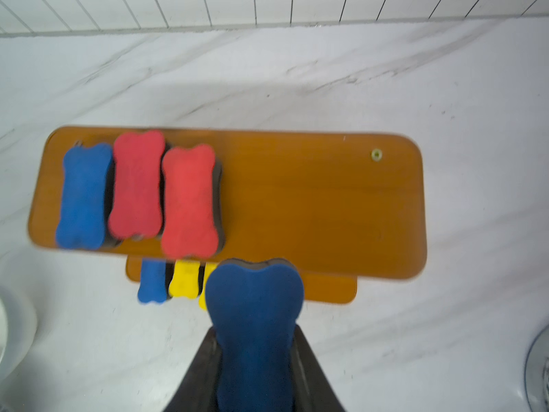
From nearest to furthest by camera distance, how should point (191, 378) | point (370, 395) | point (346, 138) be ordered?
point (191, 378) < point (346, 138) < point (370, 395)

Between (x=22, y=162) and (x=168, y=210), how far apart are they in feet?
1.249

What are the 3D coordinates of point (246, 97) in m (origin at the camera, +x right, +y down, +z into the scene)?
(-0.045, -0.154, 0.350)

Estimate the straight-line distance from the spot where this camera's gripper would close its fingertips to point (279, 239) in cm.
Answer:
7.3

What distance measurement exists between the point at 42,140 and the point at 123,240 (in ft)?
1.128

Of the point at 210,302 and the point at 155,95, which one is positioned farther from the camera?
the point at 155,95

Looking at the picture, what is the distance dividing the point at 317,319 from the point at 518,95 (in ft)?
1.295

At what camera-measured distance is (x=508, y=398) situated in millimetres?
276

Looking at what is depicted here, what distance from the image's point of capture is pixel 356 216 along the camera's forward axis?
164 mm

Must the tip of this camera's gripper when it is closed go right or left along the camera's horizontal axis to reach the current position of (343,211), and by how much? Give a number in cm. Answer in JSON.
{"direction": "right", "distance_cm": 5.5}

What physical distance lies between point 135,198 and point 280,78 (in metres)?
0.291

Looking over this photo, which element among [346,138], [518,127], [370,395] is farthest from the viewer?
[518,127]

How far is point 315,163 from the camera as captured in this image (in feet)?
0.562

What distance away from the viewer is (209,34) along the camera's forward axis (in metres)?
0.374

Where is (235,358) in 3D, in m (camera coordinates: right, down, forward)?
(-0.013, 0.047, 0.076)

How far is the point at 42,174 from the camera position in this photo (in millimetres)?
173

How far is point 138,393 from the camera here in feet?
0.887

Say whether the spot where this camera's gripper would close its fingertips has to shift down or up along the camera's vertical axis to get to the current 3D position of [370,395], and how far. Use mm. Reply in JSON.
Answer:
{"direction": "down", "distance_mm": 151}

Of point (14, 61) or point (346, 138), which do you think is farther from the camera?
point (14, 61)

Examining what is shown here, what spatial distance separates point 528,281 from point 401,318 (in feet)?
0.504

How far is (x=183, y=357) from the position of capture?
279mm

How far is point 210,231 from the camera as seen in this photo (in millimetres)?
144

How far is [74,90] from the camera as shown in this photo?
35.3cm

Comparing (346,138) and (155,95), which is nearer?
(346,138)

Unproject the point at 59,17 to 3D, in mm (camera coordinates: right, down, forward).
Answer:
(-367, -300, 362)

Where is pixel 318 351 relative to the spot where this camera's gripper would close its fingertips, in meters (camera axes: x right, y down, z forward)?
(0.059, 0.111, 0.187)

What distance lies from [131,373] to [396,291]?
34.2 cm
